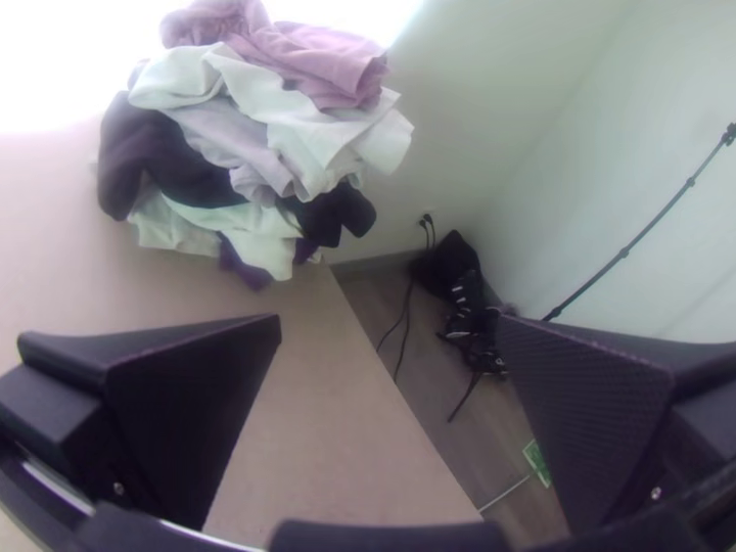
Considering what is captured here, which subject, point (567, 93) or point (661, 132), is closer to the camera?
point (661, 132)

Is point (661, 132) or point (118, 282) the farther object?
point (661, 132)

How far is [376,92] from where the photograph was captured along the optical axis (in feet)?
0.913

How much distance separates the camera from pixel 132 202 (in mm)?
281

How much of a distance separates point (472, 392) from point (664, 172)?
1.228 metres

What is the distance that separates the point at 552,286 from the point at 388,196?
87.6cm

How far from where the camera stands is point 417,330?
1556 mm

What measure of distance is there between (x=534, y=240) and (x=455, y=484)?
1423 mm

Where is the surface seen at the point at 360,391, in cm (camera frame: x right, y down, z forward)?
(-0.8, 11.1, 32.5)

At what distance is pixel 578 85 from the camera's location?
1.099m

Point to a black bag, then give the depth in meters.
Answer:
(453, 271), 1.678 meters

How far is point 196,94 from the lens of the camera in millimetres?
257

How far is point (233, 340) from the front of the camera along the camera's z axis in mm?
81

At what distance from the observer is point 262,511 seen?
0.221 m

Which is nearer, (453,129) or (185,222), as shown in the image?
(185,222)

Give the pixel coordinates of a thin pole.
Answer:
(637,240)

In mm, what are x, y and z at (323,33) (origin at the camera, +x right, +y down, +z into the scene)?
(-48, -235, 283)

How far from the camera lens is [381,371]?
0.348m

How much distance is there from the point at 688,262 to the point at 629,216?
0.323 meters
